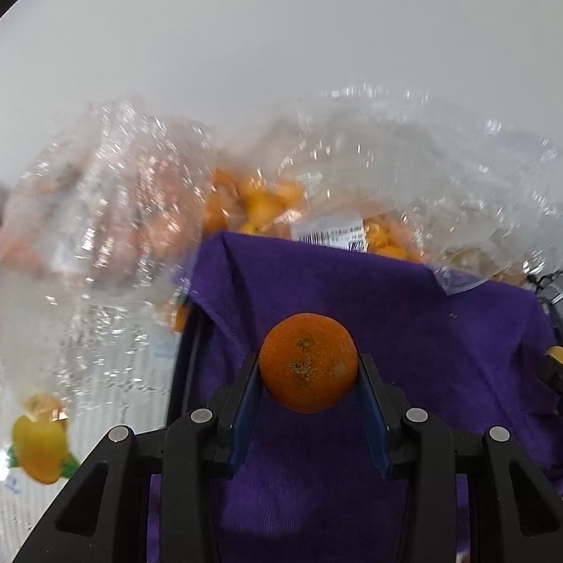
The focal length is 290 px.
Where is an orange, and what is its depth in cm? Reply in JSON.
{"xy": [308, 353], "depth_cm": 10.4}
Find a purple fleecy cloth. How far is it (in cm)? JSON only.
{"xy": [308, 501], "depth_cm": 12.8}
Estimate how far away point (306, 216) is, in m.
0.204
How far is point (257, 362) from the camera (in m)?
0.112
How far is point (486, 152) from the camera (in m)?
0.195
